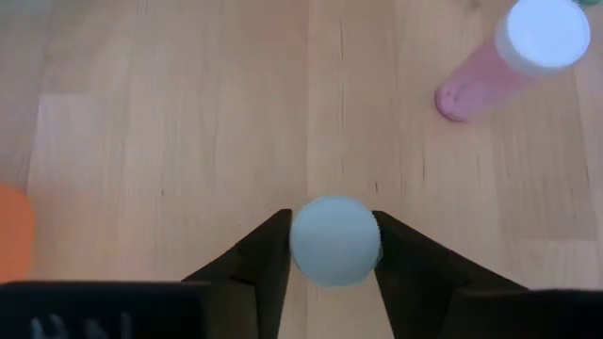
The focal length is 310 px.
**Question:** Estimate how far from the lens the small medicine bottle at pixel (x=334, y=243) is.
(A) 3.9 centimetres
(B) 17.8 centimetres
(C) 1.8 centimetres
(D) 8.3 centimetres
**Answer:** (D) 8.3 centimetres

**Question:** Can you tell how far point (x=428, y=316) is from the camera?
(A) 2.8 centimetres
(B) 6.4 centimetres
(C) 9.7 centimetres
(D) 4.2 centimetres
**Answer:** (B) 6.4 centimetres

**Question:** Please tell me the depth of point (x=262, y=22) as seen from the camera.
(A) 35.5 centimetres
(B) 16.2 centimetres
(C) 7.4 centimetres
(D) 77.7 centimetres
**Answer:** (B) 16.2 centimetres

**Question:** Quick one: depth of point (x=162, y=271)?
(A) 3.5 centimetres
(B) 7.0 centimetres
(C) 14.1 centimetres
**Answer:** (C) 14.1 centimetres

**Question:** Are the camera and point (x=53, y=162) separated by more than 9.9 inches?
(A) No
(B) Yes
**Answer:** (A) No

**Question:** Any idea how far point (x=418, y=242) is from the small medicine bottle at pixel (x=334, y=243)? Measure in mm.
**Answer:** 22 millimetres

